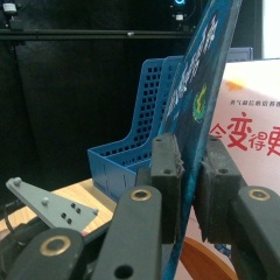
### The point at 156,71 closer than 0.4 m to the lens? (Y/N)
N

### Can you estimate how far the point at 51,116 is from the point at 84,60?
0.33 m

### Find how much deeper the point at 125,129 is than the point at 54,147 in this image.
0.20 m

